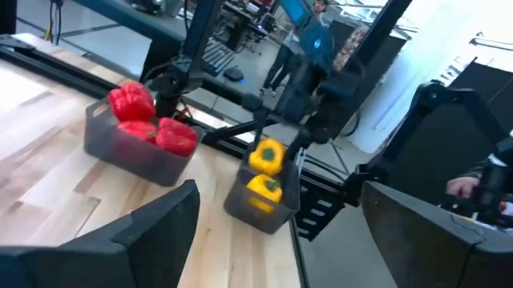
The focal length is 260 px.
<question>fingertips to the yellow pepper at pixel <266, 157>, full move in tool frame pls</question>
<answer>Right 0.5 centimeters, down 15.6 centimeters, forward 42.2 centimeters</answer>
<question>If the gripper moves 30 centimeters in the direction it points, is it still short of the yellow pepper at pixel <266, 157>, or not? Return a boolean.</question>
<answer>True</answer>
